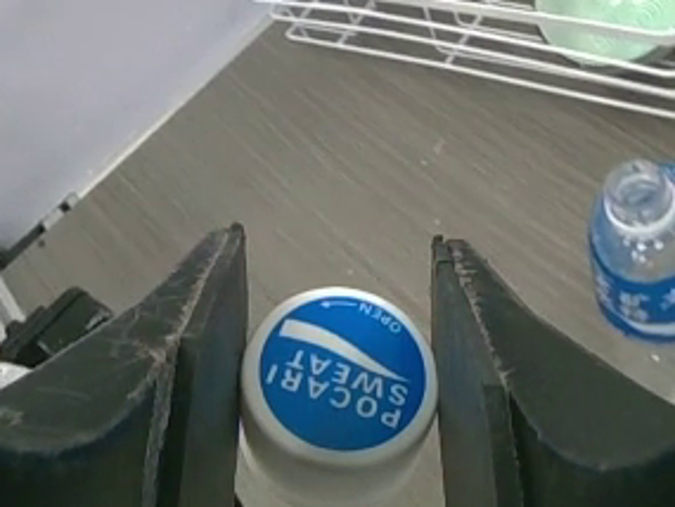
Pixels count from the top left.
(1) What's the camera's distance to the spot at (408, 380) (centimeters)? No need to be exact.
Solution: It's about 13 centimeters away.
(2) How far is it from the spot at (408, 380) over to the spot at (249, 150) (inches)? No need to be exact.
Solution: I'd say 26 inches.
